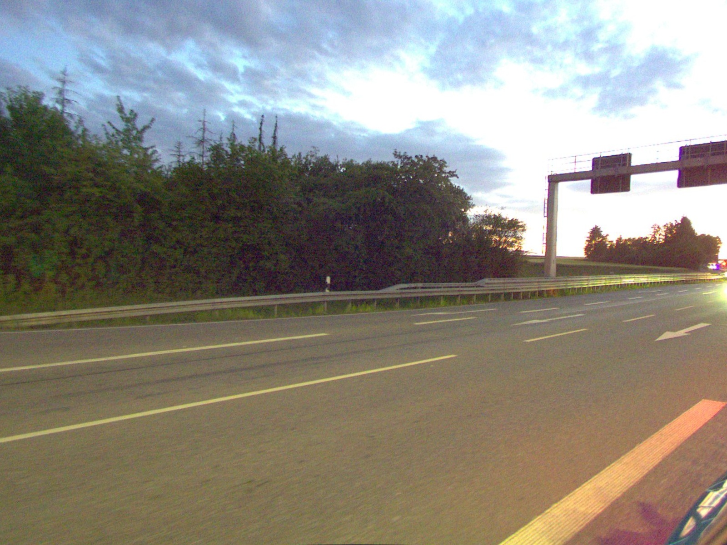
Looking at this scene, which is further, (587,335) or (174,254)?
(174,254)

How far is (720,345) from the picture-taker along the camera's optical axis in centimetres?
893

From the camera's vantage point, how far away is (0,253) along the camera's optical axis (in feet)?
49.4

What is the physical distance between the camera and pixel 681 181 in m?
25.5

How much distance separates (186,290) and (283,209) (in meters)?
5.40

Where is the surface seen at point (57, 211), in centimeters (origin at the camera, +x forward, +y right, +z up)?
(1519, -1039, 200)

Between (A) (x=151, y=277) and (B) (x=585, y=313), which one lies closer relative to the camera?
(B) (x=585, y=313)

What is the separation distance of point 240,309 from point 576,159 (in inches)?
912

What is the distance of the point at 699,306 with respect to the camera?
18506 millimetres

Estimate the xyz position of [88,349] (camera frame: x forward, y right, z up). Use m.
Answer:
(8.14, -4.98, -1.35)

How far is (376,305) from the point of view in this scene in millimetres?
19053

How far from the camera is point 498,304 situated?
20.1 m

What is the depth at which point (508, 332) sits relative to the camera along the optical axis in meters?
10.8

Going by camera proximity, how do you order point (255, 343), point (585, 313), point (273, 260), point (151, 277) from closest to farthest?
point (255, 343) → point (585, 313) → point (151, 277) → point (273, 260)

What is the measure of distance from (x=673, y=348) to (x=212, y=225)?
50.2 ft

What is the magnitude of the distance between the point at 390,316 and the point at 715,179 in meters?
21.6

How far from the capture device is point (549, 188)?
99.0 ft

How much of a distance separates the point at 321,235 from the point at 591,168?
18233mm

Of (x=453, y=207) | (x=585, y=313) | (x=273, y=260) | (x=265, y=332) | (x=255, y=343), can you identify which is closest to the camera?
(x=255, y=343)

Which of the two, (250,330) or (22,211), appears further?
(22,211)

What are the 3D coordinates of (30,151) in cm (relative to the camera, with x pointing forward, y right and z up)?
(1893, -1412, 496)

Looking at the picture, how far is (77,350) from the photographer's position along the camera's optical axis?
8.01 meters

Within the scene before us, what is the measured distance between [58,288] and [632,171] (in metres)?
29.1
